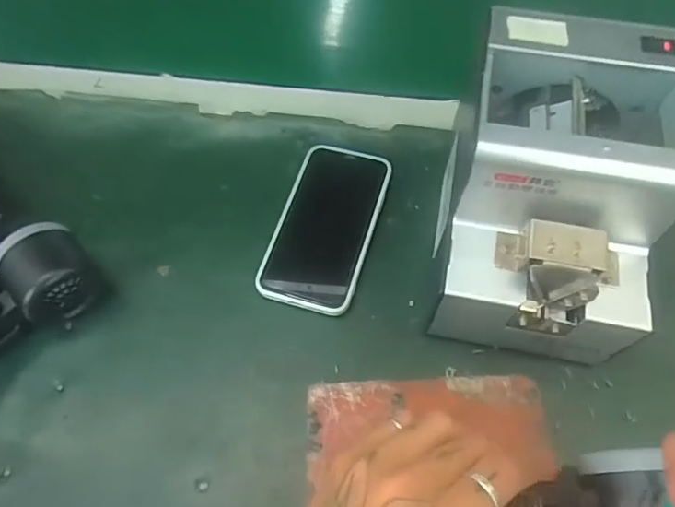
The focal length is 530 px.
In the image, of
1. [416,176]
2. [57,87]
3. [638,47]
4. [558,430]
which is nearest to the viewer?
[638,47]

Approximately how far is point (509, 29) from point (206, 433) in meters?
0.33

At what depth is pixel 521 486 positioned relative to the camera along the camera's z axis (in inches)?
9.72

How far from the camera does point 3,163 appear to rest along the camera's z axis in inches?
17.92

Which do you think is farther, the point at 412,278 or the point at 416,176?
the point at 416,176

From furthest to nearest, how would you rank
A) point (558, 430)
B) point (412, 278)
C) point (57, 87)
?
point (57, 87), point (412, 278), point (558, 430)

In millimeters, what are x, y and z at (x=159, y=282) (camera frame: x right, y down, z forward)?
(-137, 22, 408)

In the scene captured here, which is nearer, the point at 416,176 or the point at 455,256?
the point at 455,256

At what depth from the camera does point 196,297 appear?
0.40m

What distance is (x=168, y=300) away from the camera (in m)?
0.40

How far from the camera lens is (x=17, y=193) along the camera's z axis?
17.67 inches

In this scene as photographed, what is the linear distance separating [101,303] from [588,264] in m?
0.34

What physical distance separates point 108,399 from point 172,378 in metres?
0.04

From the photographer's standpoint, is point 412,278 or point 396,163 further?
point 396,163

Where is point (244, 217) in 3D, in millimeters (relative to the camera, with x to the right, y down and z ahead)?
(-78, -30, 442)

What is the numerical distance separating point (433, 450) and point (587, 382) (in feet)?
0.56

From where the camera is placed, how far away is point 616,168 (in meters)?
0.29

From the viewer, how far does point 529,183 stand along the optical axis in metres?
0.30

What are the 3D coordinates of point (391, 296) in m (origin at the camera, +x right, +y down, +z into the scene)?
(0.042, 0.033, 0.406)

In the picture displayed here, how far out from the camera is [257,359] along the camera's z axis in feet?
1.26

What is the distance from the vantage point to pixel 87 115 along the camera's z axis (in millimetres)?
483

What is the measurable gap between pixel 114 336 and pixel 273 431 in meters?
0.14

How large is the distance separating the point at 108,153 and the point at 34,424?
23.1cm
